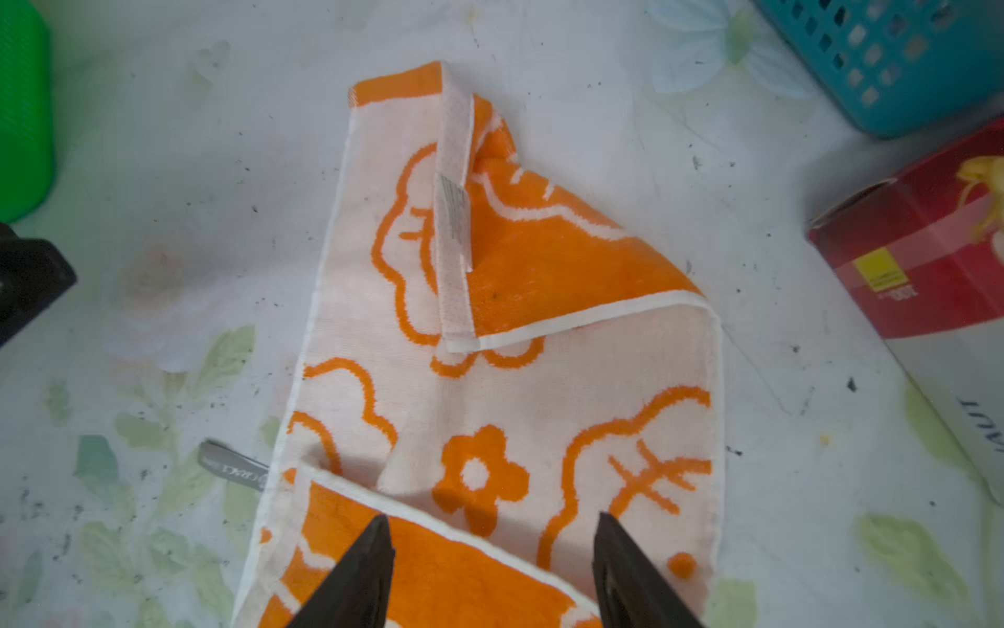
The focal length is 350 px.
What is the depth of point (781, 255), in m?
0.175
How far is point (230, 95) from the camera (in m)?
0.261
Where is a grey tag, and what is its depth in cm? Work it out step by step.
Position in the image: (228, 462)
Opposite edges: (198, 449), (266, 482)
Span in the image = √((266 - 198)² + (482 - 449)²) = 76 px
Physical span ≈ 4.8 cm
Distance from the camera = focal length × physical span / span in the image = 350 × 4.8 / 76 = 22.1 cm
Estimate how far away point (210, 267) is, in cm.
24.1
